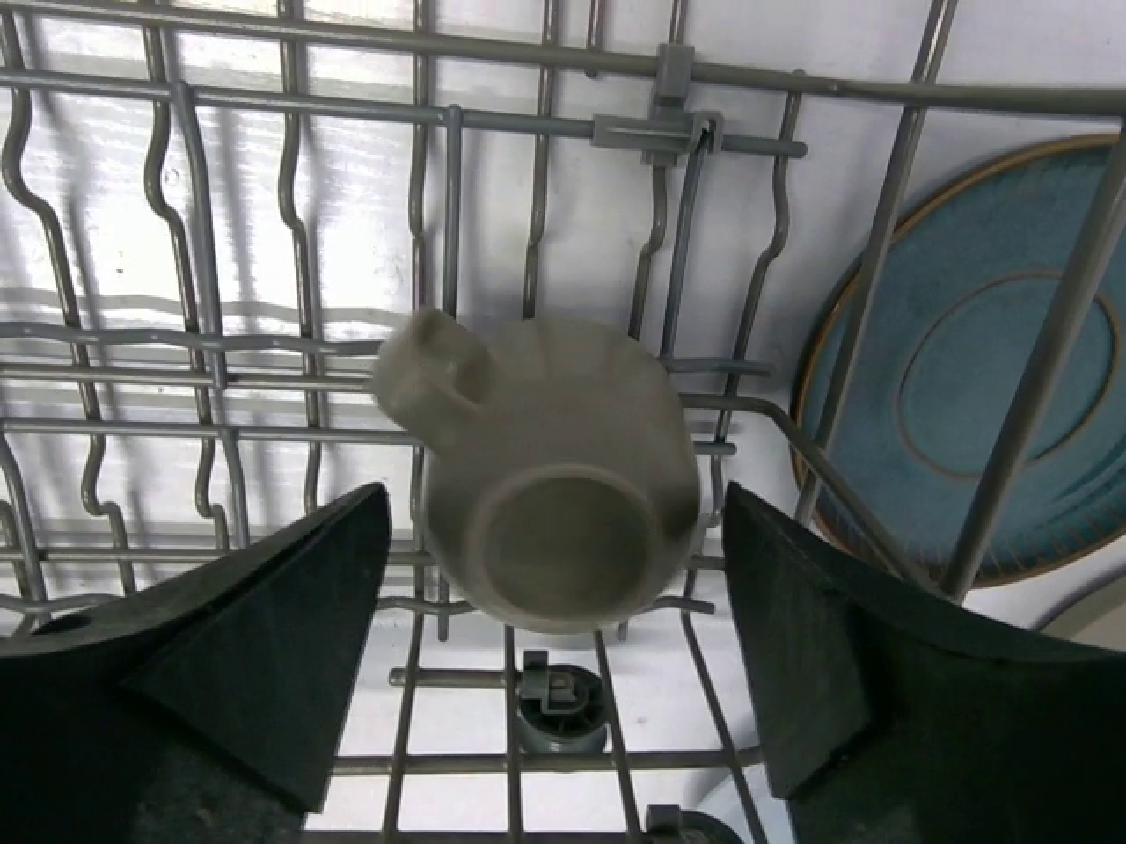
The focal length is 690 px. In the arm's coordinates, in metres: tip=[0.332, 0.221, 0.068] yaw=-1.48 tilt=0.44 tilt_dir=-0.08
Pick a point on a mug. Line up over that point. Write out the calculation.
Mug: at (560, 487)
Spot straight below the gripper: (552, 504)
Offset right in the picture ≈ 0.002 m
Offset up in the picture ≈ 0.012 m
Picture right, in the arm's axes = (cos(yaw), sin(yaw)) = (cos(-1.48), sin(-1.48)) = (0.091, -0.996)
Picture up, in the arm's axes = (-sin(yaw), cos(yaw)) = (0.996, 0.091)
Move = offset right × picture right + offset up × picture up = 0.002 × (0.091, -0.996) + 0.012 × (0.996, 0.091) = (0.012, -0.001) m
Target = tip + move = (0.332, 0.221) + (0.012, -0.001) = (0.344, 0.220) m
Distance to move = √(0.012² + (-0.001)²) = 0.012 m
Lined up to begin with (within 0.02 m)? 0.012 < 0.02, so yes
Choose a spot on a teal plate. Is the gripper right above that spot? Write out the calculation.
Teal plate: at (979, 255)
Spot straight below the gripper: (552, 504)
Offset right in the picture ≈ 0.119 m
Offset up in the picture ≈ 0.040 m
Picture right, in the arm's axes = (cos(yaw), sin(yaw)) = (cos(-1.48), sin(-1.48)) = (0.091, -0.996)
Picture up, in the arm's axes = (-sin(yaw), cos(yaw)) = (0.996, 0.091)
Move = offset right × picture right + offset up × picture up = 0.119 × (0.091, -0.996) + 0.040 × (0.996, 0.091) = (0.051, -0.115) m
Target = tip + move = (0.332, 0.221) + (0.051, -0.115) = (0.383, 0.106) m
Distance to move = √(0.051² + (-0.115)²) = 0.126 m
Lined up (within 0.02 m)? 0.126 ≥ 0.02, so no
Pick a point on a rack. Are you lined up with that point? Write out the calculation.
Rack: at (678, 136)
Spot straight below the gripper: (552, 504)
Offset right in the picture ≈ 0.034 m
Offset up in the picture ≈ 0.071 m
Picture right, in the arm's axes = (cos(yaw), sin(yaw)) = (cos(-1.48), sin(-1.48)) = (0.091, -0.996)
Picture up, in the arm's axes = (-sin(yaw), cos(yaw)) = (0.996, 0.091)
Move = offset right × picture right + offset up × picture up = 0.034 × (0.091, -0.996) + 0.071 × (0.996, 0.091) = (0.074, -0.027) m
Target = tip + move = (0.332, 0.221) + (0.074, -0.027) = (0.406, 0.194) m
Distance to move = √(0.074² + (-0.027)²) = 0.079 m
Lined up (within 0.02 m)? 0.079 ≥ 0.02, so no
